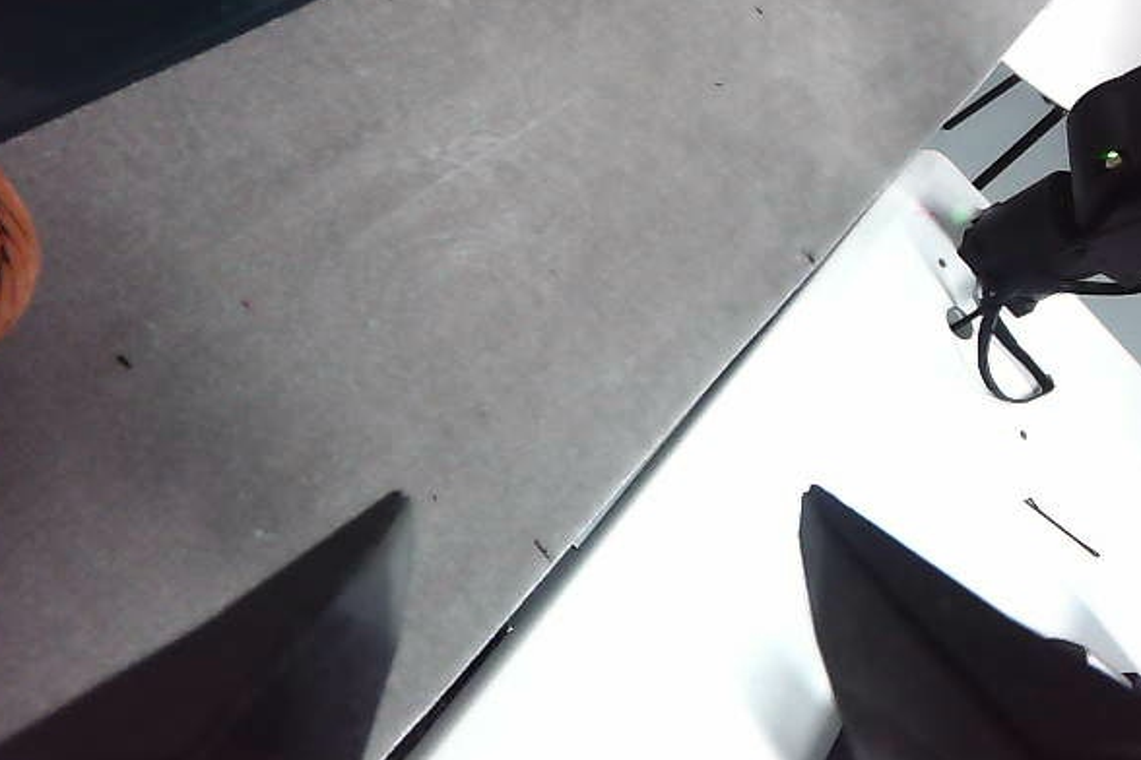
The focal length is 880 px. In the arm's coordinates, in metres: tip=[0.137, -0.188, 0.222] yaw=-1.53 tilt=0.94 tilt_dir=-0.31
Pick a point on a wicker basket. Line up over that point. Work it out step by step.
Wicker basket: pixel (4, 241)
Where the gripper would land: (343, 674)
Offset right in the image ≈ -0.112 m
Offset up in the image ≈ 0.093 m
Image right, in the arm's axes = (cos(yaw), sin(yaw)) = (cos(-1.53), sin(-1.53)) = (0.041, -0.999)
Image up, in the arm's axes = (-sin(yaw), cos(yaw)) = (0.999, 0.041)
Move = offset right · image right + offset up · image up = -0.112 · (0.041, -0.999) + 0.093 · (0.999, 0.041) = (0.088, 0.116) m
Goal = tip + move = (0.137, -0.188) + (0.088, 0.116) = (0.225, -0.072) m
Distance to move = √(0.088² + 0.116²) = 0.146 m
Lined up to begin with (within 0.02 m)? 0.146 ≥ 0.02, so no
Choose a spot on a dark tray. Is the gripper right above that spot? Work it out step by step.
Dark tray: pixel (70, 30)
Where the gripper would land: (343, 674)
Offset right in the image ≈ -0.130 m
Offset up in the image ≈ 0.207 m
Image right, in the arm's axes = (cos(yaw), sin(yaw)) = (cos(-1.53), sin(-1.53)) = (0.041, -0.999)
Image up, in the arm's axes = (-sin(yaw), cos(yaw)) = (0.999, 0.041)
Move = offset right · image right + offset up · image up = -0.130 · (0.041, -0.999) + 0.207 · (0.999, 0.041) = (0.201, 0.138) m
Goal = tip + move = (0.137, -0.188) + (0.201, 0.138) = (0.338, -0.050) m
Distance to move = √(0.201² + 0.138²) = 0.244 m
Lined up (within 0.02 m)? 0.244 ≥ 0.02, so no
